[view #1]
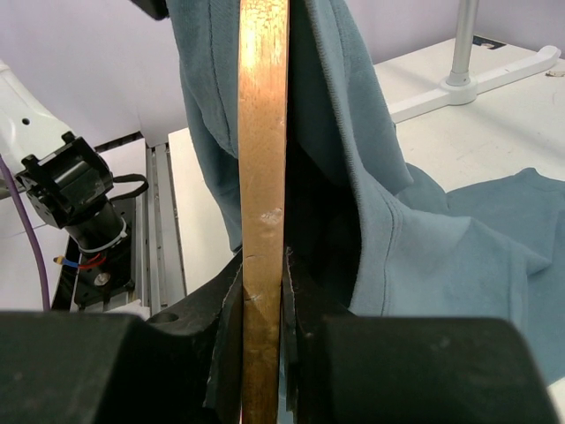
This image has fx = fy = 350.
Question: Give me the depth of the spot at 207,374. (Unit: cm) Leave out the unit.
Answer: 6.2

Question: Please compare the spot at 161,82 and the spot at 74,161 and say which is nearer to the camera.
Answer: spot at 74,161

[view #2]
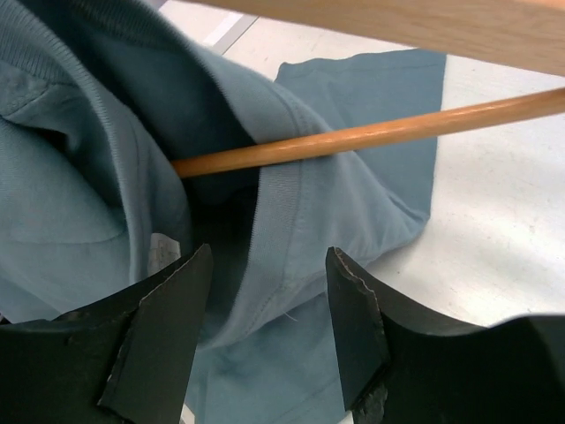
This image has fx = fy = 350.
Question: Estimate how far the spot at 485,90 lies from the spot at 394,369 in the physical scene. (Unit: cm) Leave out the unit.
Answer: 33.7

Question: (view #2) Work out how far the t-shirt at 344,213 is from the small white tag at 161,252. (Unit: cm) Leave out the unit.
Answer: 9.3

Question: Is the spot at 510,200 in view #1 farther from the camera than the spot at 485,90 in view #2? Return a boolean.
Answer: true

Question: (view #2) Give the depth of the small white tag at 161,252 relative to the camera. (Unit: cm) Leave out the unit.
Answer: 14.8

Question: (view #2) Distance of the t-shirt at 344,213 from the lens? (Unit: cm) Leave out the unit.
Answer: 18.2

